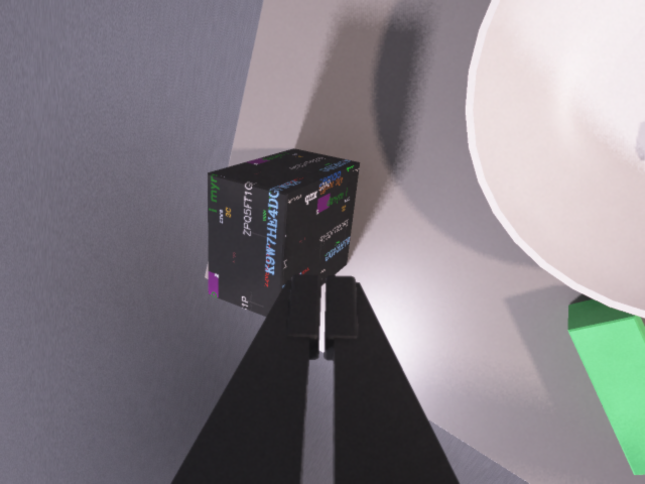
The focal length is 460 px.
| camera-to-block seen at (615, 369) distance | 219 mm |
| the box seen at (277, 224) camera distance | 216 mm |
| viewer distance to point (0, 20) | 1390 mm |
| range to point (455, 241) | 267 mm |
